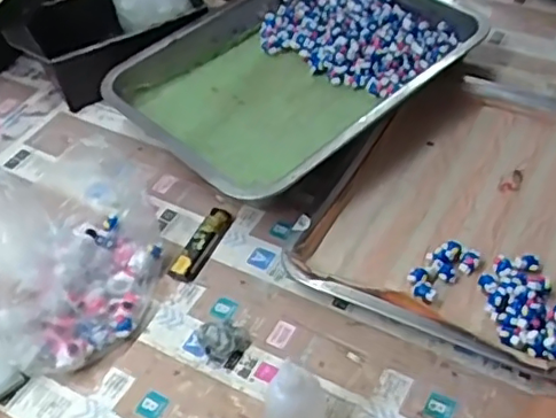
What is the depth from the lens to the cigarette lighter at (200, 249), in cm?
60.6
